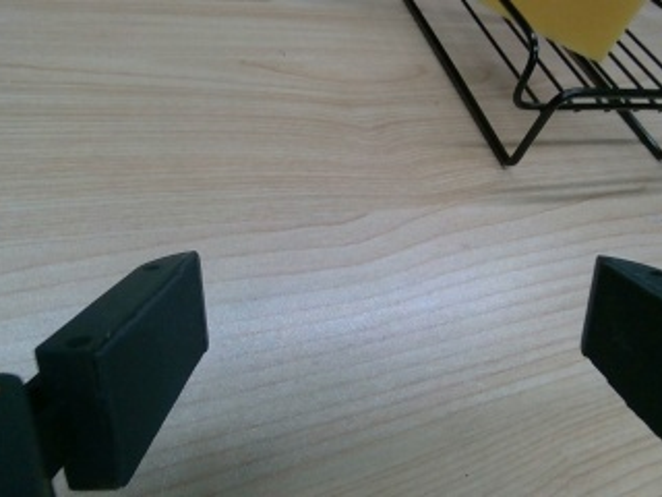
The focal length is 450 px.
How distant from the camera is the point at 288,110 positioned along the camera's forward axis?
0.201 meters

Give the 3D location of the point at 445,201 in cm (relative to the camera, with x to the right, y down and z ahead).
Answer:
(4.9, -2.0, 18.9)

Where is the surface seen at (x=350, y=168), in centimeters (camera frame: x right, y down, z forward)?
(0.9, -3.3, 18.9)

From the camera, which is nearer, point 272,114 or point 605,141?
point 272,114

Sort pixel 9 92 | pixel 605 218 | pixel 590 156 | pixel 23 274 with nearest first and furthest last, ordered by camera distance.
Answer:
pixel 23 274
pixel 9 92
pixel 605 218
pixel 590 156

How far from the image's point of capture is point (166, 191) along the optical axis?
164 mm

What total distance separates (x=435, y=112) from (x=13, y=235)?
0.598 feet

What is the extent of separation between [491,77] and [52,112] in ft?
0.713

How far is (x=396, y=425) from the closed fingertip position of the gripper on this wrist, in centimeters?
5.0

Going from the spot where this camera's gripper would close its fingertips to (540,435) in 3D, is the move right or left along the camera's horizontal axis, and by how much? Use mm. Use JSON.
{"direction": "right", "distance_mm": 53}

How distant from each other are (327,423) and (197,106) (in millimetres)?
137

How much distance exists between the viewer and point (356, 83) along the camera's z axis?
0.222m

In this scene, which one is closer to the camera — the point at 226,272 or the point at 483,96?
the point at 226,272

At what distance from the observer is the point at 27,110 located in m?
0.172

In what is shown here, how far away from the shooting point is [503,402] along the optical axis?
0.471ft

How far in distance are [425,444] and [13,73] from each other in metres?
0.204

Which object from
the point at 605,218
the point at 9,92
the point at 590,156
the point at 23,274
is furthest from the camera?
the point at 590,156

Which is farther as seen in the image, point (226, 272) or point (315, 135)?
point (315, 135)

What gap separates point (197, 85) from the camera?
0.198m

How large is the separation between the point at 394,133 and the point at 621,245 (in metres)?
0.115

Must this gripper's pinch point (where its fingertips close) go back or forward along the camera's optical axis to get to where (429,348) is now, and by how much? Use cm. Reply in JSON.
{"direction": "forward", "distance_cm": 3.7}

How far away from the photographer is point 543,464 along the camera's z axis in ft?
0.442

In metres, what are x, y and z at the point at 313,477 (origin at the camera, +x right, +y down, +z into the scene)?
(-0.005, 0.062, 0.121)

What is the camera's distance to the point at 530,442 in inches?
5.43

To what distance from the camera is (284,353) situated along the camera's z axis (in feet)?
0.456

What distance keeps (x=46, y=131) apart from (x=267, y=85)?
9.1 centimetres

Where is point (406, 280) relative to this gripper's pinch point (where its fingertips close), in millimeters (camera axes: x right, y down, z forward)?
(13, 4, 50)
